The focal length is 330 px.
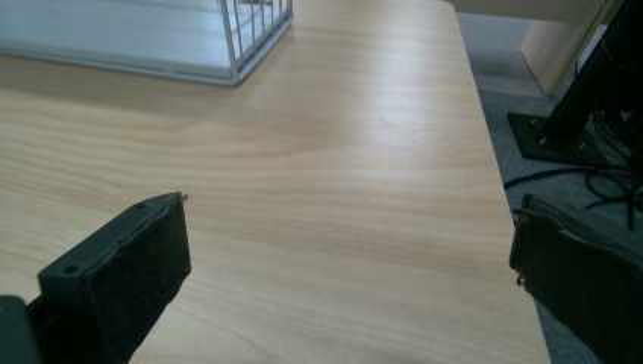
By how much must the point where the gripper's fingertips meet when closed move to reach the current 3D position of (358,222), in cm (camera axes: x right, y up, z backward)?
(1.1, -1.2, -5.9)

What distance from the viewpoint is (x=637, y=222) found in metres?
1.075

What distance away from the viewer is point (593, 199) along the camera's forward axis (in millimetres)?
1153

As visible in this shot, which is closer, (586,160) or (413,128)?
(413,128)

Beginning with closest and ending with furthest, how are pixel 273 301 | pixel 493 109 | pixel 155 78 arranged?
pixel 273 301 < pixel 155 78 < pixel 493 109

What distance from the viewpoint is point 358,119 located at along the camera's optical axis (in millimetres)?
237

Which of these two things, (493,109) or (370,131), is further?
(493,109)

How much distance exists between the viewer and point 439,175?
19.7cm

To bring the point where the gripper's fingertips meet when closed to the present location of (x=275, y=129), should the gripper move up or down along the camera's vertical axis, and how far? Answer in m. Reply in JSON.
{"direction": "up", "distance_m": 0.045}

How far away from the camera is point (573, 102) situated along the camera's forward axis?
1.229 meters

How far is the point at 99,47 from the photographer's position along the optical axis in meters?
0.278

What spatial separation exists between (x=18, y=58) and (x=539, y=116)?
5.969 ft

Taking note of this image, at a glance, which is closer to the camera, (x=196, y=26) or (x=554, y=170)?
(x=196, y=26)

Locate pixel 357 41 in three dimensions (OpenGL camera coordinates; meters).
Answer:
(0.038, 0.146, -0.339)

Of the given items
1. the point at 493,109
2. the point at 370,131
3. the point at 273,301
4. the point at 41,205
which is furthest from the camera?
the point at 493,109

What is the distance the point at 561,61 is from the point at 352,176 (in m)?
1.947

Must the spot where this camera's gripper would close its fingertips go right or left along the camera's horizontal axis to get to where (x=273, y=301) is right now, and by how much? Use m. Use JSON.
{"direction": "left", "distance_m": 0.029}

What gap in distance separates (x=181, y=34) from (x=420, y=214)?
0.890ft

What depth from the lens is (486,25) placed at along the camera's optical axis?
2.372 meters

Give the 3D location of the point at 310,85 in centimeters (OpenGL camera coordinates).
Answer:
(-0.8, 8.0, -27.0)

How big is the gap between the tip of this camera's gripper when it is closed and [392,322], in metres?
0.058

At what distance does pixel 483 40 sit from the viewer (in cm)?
218.9

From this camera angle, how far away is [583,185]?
1200 millimetres

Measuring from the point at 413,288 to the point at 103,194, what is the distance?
0.169 metres

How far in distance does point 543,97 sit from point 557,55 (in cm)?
22.7

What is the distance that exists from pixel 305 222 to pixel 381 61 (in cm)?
20.2

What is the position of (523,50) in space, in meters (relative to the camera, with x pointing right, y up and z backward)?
(1.279, 0.829, -2.048)
